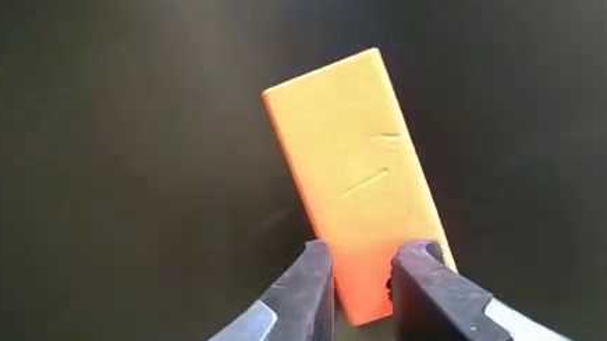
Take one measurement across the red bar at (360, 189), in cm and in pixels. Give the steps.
True size: about 2.8 cm
Opposite edges: (307, 210), (421, 166)
Apparent size = sqrt((421 - 307)^2 + (210 - 166)^2) = 122 px
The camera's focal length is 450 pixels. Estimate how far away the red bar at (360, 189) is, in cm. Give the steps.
Distance = focal length * true size / apparent size = 450 * 2.8 / 122 = 10.3 cm
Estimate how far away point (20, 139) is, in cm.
11.9
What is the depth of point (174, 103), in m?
0.116
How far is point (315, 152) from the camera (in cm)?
10.1
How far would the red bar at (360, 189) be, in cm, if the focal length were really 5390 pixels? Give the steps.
Distance = focal length * true size / apparent size = 5390 * 2.8 / 122 = 123.7 cm
